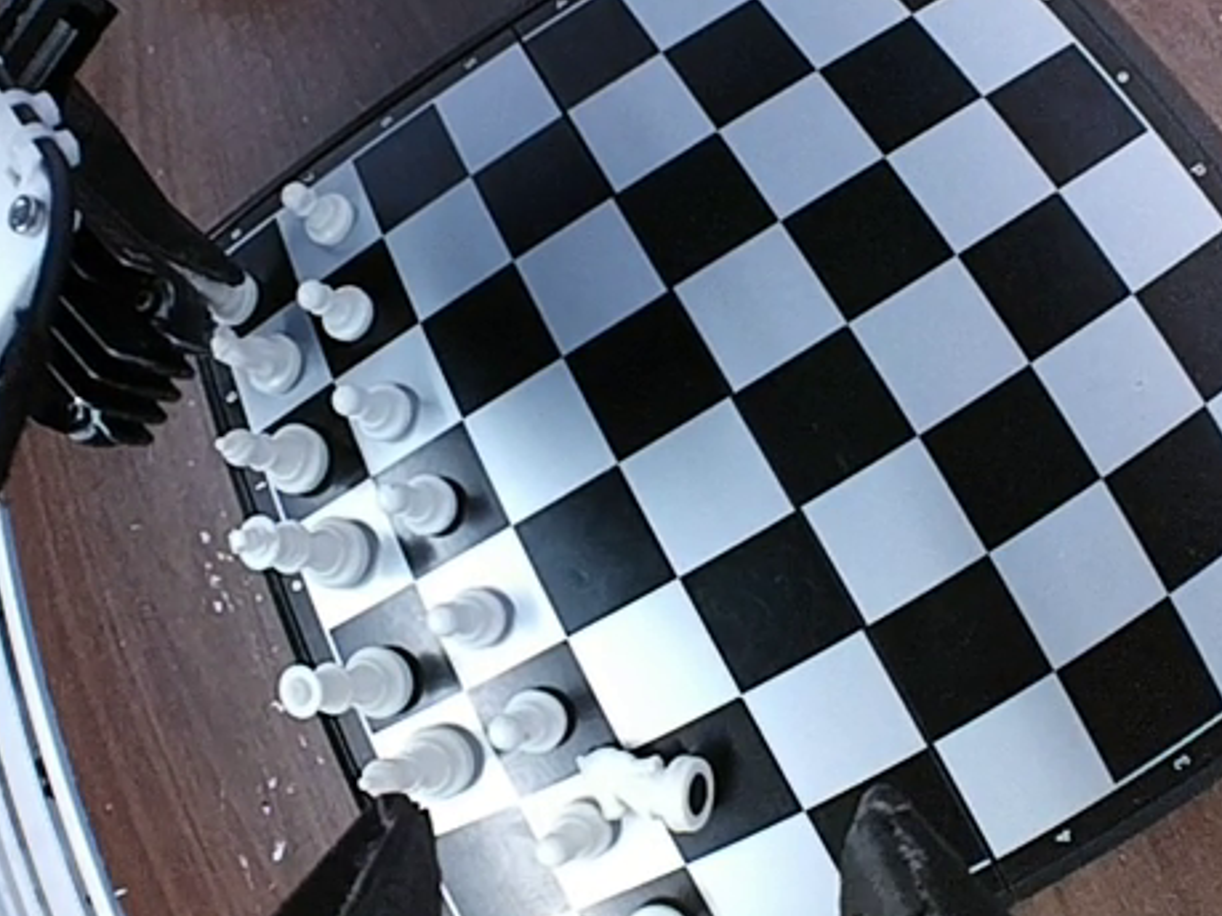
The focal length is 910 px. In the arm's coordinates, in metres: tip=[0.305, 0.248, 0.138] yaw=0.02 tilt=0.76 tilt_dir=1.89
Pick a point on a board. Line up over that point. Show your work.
Board: pixel (906, 424)
Where the gripper would land: (764, 727)
Error right in the picture ≈ 0.036 m
Error up in the picture ≈ 0.067 m
Picture right, in the arm's axes = (cos(yaw), sin(yaw)) = (cos(0.02), sin(0.02)) = (1.000, 0.020)
Picture up, in the arm's axes = (-sin(yaw), cos(yaw)) = (-0.020, 1.000)
Move = error right × picture right + error up × picture up = 0.036 × (1.000, 0.020) + 0.067 × (-0.020, 1.000) = (0.035, 0.068) m
Goal = tip + move = (0.305, 0.248) + (0.035, 0.068) = (0.340, 0.316) m
Distance to move = √(0.035² + 0.068²) = 0.076 m
Lined up to begin with (within 0.02 m)? 0.076 ≥ 0.02, so no
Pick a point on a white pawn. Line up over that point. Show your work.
White pawn: pixel (344, 312)
Where the gripper would land: (764, 727)
Error right in the picture ≈ -0.111 m
Error up in the picture ≈ 0.110 m
Picture right, in the arm's axes = (cos(yaw), sin(yaw)) = (cos(0.02), sin(0.02)) = (1.000, 0.020)
Picture up, in the arm's axes = (-sin(yaw), cos(yaw)) = (-0.020, 1.000)
Move = error right × picture right + error up × picture up = -0.111 × (1.000, 0.020) + 0.110 × (-0.020, 1.000) = (-0.113, 0.108) m
Goal = tip + move = (0.305, 0.248) + (-0.113, 0.108) = (0.192, 0.356) m
Distance to move = √((-0.113)² + 0.108²) = 0.156 m
Lined up to begin with (within 0.02 m)? 0.156 ≥ 0.02, so no
